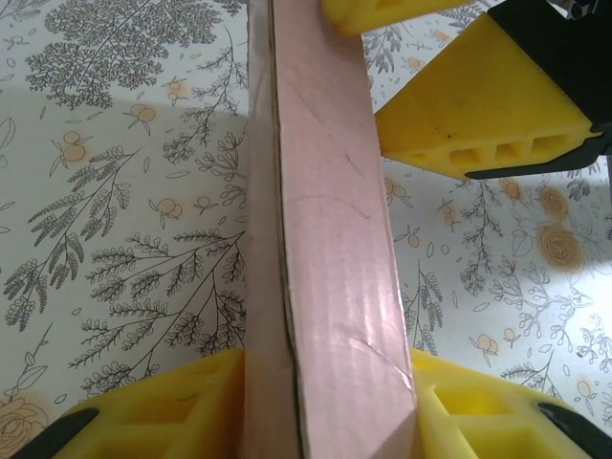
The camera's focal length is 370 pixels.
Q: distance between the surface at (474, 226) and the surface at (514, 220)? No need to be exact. Estimated: 4 centimetres.
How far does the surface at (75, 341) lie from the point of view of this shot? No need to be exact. Looks like 17 centimetres.
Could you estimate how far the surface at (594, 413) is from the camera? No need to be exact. That's 22 centimetres.
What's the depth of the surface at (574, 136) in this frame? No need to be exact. Around 11 centimetres.
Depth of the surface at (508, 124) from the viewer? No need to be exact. Looks like 11 centimetres.
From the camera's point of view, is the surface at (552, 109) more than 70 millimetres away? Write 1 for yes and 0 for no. 1
